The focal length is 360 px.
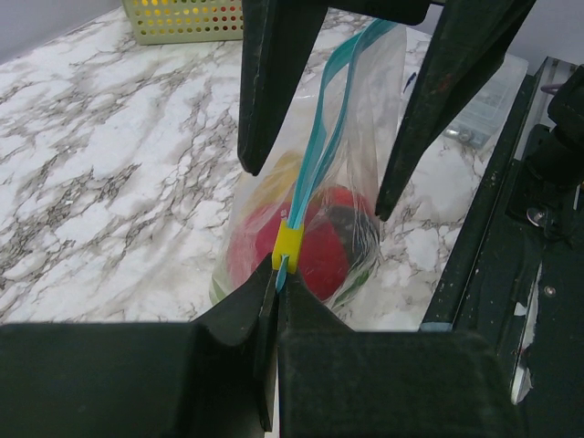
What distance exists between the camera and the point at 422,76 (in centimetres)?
8.9

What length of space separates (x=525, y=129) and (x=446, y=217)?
24.0 centimetres

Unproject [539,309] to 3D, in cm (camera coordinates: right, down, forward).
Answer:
(25.3, 8.9, 36.4)

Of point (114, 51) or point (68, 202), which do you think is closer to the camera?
point (68, 202)

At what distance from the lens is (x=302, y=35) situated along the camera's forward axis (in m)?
0.12

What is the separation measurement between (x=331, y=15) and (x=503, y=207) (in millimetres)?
501

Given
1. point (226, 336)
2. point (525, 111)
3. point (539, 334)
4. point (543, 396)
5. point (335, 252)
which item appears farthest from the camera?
point (525, 111)

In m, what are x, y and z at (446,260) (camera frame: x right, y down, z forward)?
(0.168, 0.041, 0.394)

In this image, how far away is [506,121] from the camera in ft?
1.78

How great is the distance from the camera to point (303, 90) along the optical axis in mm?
553

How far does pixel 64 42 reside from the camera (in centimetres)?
59.4

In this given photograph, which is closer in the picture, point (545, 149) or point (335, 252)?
point (335, 252)

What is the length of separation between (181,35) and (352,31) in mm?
312

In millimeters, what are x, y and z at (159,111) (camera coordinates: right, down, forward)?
(-193, -159, 506)

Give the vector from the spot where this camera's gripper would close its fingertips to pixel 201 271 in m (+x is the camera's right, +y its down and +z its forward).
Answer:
(-0.090, 0.031, 0.219)

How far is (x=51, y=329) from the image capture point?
0.03m

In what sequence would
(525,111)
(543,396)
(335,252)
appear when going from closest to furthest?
(335,252)
(543,396)
(525,111)

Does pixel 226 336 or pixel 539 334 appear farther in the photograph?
pixel 539 334

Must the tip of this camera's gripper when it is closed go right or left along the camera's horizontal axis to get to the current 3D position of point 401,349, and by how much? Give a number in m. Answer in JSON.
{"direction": "right", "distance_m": 0.016}

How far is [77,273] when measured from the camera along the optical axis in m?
0.36

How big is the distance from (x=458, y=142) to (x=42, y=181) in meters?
0.55

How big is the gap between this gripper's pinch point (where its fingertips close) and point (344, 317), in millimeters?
221

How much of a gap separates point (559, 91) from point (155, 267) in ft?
1.58

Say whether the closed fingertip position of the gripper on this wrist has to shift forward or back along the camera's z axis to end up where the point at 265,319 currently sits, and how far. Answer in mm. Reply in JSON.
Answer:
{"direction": "back", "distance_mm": 66}

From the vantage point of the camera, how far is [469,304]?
14.47 inches

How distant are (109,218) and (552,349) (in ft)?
1.56

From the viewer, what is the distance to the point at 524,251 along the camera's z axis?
40.6 cm
